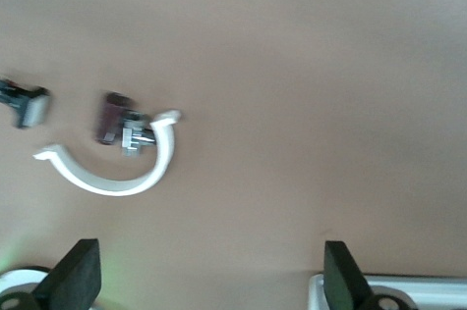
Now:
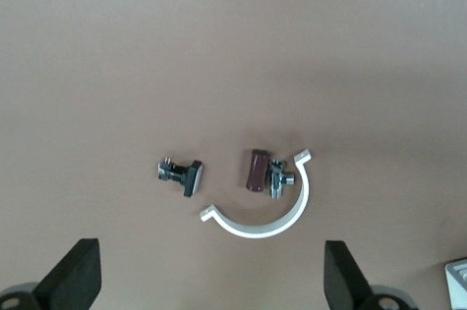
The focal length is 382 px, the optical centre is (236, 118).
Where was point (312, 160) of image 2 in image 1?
[180, 124]
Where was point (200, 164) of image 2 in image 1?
[44, 93]
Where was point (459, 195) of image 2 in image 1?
[351, 209]
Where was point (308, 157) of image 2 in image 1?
[173, 120]
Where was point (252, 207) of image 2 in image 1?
[104, 158]
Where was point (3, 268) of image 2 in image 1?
out of view
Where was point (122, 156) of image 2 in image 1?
out of view
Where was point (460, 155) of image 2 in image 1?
[364, 166]
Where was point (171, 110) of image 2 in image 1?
[13, 16]
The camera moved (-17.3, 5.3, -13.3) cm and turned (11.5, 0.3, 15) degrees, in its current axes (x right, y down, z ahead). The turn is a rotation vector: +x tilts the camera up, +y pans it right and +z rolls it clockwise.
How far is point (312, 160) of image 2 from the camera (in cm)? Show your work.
Same point in image 1: (180, 124)
Lens distortion: small
With the camera's turn undone = (180, 124) rotated by (-11.5, -0.3, -15) degrees = (190, 216)
Disparity in x = 190 - 312 = -122 px
Pixels from centre = 190 - 236 = -46 px
Depth = (focal length × move right - pixels from centre × move ahead) / disparity = (382 × (-17.3) - (-46) × (-13.3)) / (-122) = (-6608.6 - 611.8) / (-122) = -7220.4 / (-122) = 59.2 cm
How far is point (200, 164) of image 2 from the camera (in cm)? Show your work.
Same point in image 1: (44, 93)
Lens distortion: small
With the camera's turn undone = (44, 93) rotated by (-11.5, -0.3, -15) degrees = (48, 222)
Disparity in x = 48 - 200 = -152 px
Pixels from centre = 48 - 236 = -188 px
Depth = (focal length × move right - pixels from centre × move ahead) / disparity = (382 × (-17.3) - (-188) × (-13.3)) / (-152) = (-6608.6 - 2500.4) / (-152) = -9109 / (-152) = 59.9 cm
